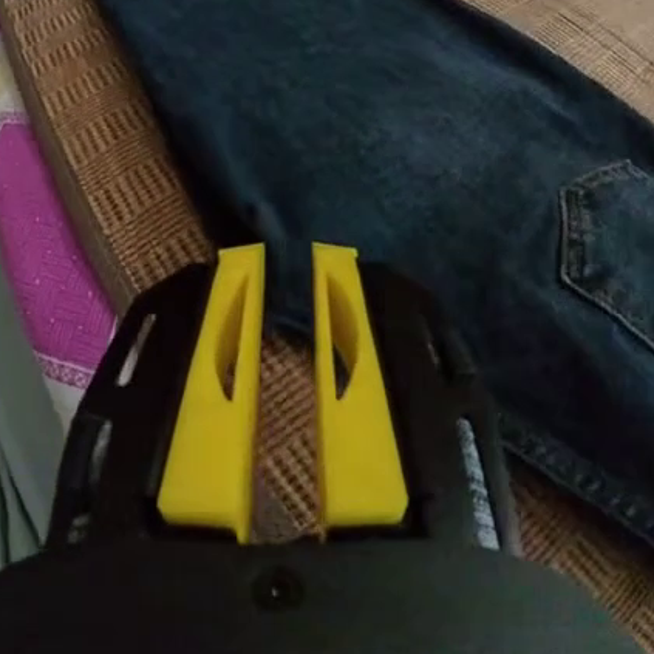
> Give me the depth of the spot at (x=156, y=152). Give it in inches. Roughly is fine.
10 in.
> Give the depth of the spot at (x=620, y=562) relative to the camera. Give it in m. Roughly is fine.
0.19 m.
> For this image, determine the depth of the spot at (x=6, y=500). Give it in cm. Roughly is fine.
29 cm.
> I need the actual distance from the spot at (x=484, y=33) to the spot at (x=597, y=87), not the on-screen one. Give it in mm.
103 mm.
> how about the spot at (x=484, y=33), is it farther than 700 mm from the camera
No.
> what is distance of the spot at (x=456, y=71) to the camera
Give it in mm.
280 mm.
